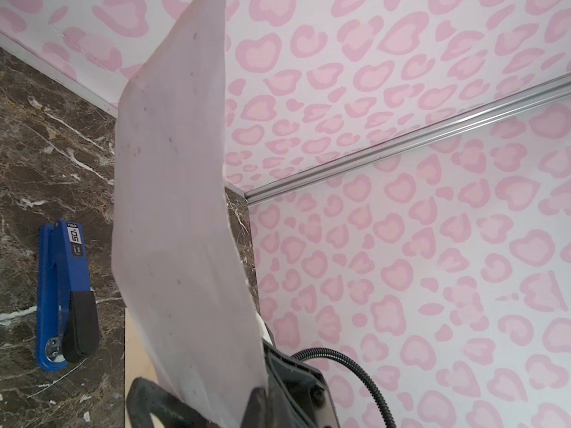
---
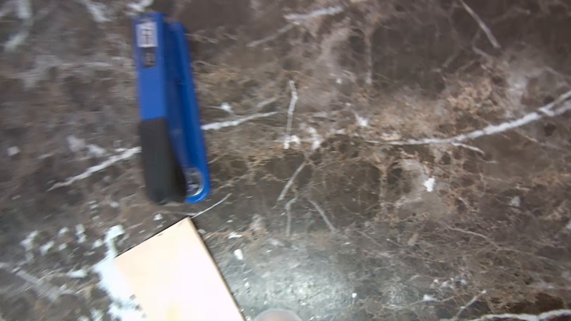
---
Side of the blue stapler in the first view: left.
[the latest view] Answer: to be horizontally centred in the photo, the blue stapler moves right.
